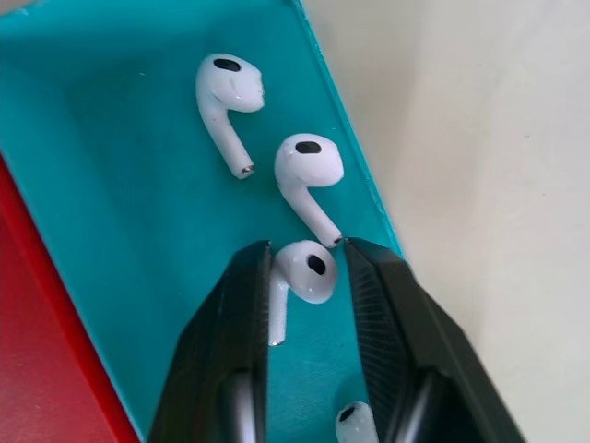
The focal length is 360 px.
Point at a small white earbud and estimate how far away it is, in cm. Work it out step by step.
Location: (228, 82)
Endpoints: (230, 55), (230, 170)
Size in the image = 170 − 55 = 115 px
True size ≈ 3.1 cm
Distance from the camera = focal length × true size ÷ size in the image = 360 × 3.1 ÷ 115 = 9.7 cm
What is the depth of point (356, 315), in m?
0.088
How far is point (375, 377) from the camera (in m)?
0.071
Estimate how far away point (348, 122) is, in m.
0.108
